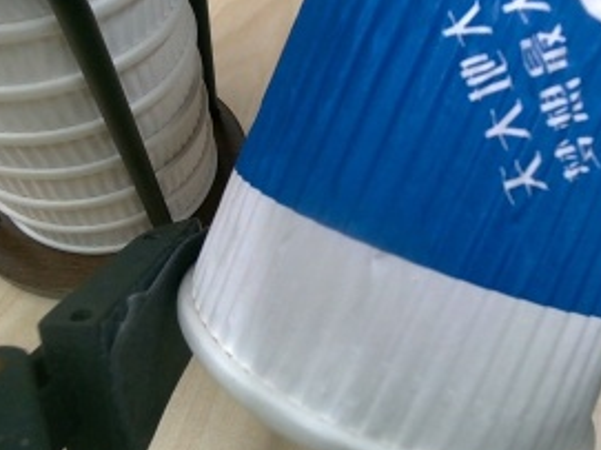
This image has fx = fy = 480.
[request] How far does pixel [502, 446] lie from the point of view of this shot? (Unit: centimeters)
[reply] 6.0 cm
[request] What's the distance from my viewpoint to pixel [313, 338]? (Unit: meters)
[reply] 0.062 m
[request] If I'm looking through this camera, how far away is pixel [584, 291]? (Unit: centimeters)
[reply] 5.8 cm
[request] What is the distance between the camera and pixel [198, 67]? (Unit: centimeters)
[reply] 15.2 cm
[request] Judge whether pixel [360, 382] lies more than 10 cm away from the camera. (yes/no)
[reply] no
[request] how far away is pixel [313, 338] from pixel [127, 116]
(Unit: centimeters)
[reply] 8.1 cm
